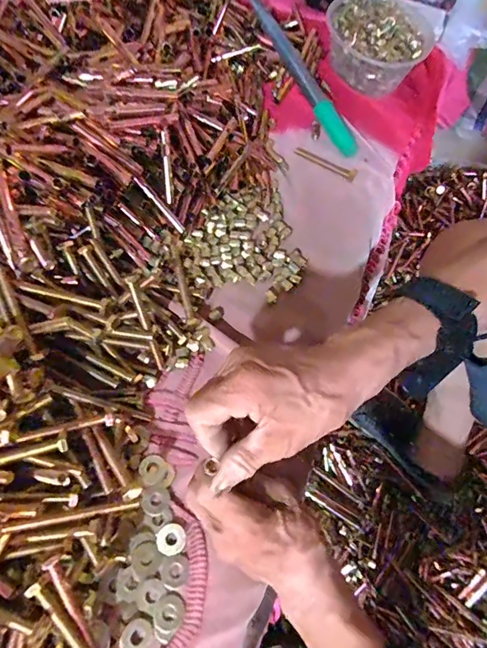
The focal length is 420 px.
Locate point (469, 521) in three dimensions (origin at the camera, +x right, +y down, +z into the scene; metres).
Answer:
(0.387, 0.335, 0.714)

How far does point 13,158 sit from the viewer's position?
417 millimetres

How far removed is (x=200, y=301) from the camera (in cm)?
47.6

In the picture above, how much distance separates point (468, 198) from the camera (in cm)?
99.9

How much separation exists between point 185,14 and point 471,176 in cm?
79.8

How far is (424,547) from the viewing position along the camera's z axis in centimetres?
70.2

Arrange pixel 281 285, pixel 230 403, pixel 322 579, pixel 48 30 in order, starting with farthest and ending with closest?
pixel 48 30 > pixel 281 285 > pixel 322 579 > pixel 230 403

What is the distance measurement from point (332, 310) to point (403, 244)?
516 millimetres

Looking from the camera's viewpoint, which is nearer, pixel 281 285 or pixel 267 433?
pixel 267 433

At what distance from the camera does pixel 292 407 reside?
0.279 meters

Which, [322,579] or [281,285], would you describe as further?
[281,285]

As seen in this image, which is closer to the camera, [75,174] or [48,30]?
[75,174]

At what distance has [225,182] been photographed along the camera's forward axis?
53.2 centimetres

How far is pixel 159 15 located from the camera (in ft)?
1.781

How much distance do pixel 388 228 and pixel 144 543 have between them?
49.5 centimetres

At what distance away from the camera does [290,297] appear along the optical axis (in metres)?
0.486

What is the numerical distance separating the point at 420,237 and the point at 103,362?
2.528ft

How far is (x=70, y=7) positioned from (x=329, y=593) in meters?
0.775

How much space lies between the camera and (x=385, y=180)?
0.566 metres

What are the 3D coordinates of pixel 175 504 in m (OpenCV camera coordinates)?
(-0.061, 0.163, 0.390)

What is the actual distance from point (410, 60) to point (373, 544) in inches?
29.81

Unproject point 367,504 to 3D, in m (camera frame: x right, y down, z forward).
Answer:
(0.208, 0.300, 0.703)

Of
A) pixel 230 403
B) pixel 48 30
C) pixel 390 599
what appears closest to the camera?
pixel 230 403
